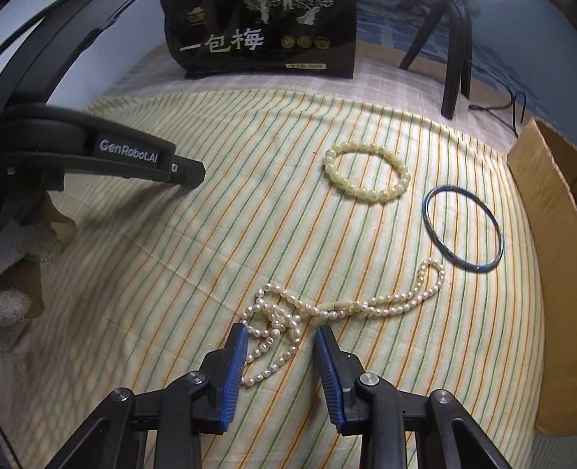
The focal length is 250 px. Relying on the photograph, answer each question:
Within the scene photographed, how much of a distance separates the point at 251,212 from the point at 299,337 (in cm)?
8.1

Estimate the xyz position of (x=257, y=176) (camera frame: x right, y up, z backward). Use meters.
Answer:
(-0.021, 0.040, -0.172)

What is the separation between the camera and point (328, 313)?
0.120 m

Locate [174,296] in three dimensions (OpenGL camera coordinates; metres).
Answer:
(-0.065, -0.034, -0.131)

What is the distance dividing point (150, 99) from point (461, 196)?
0.344m

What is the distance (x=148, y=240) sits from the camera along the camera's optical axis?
0.495 feet

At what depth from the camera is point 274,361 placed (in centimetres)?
11.0

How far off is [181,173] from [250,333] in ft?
0.349

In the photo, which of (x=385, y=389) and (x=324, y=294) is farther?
(x=324, y=294)

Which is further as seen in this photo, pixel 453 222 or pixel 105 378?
pixel 453 222

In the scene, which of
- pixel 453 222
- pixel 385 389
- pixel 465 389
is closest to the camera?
pixel 385 389

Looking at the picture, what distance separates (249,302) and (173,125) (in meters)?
0.194

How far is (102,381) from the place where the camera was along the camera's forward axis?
4.08 inches

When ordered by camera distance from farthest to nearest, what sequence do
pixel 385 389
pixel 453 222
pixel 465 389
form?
pixel 453 222, pixel 465 389, pixel 385 389

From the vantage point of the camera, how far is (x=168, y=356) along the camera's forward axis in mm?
113

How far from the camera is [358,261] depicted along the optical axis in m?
0.136

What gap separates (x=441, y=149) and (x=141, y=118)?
306 mm

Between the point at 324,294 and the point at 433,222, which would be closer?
the point at 324,294

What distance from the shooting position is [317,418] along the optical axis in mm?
96

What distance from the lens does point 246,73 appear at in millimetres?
271

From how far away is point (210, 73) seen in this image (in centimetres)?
27.8

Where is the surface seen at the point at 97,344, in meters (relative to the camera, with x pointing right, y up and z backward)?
(-0.122, -0.066, -0.116)

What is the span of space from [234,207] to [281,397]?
115 millimetres
